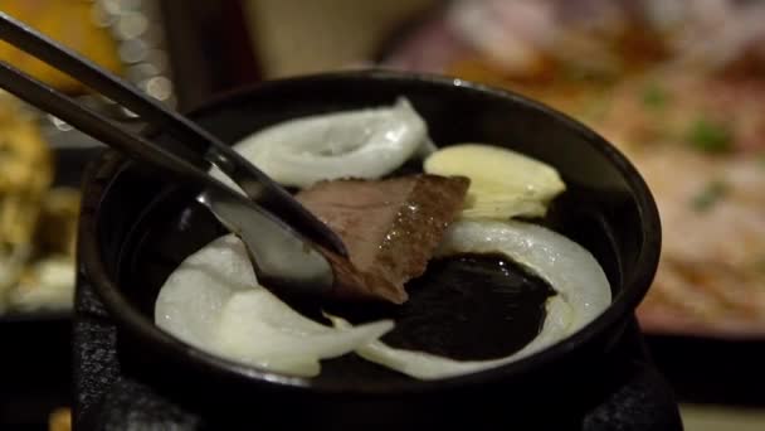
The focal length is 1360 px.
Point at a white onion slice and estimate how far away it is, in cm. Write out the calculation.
Position in the image: (535, 258)
Opposite edges: (369, 359), (590, 256)
Size in the image = sqrt((590 - 369)^2 + (359 - 256)^2) = 244 px
Physical size ≈ 5.6 cm
Depth = focal length * physical size / size in the image = 1360 * 5.6 / 244 = 31.2 cm
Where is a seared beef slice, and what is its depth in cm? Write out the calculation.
Position in the image: (385, 228)
Opposite edges: (327, 256), (467, 188)
Size in the image = sqrt((467 - 327)^2 + (256 - 188)^2) = 156 px
Physical size ≈ 3.6 cm
Depth = focal length * physical size / size in the image = 1360 * 3.6 / 156 = 31.4 cm
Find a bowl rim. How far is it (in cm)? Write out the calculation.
Position in the image: (284, 382)
Opposite edges: (78, 256), (657, 236)
Size in the image = sqrt((657 - 78)^2 + (256 - 236)^2) = 579 px
Physical size ≈ 12.0 cm
Depth = focal length * physical size / size in the image = 1360 * 12.0 / 579 = 28.2 cm
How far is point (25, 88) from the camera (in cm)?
27.9
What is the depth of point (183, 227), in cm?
33.3
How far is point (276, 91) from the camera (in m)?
0.363
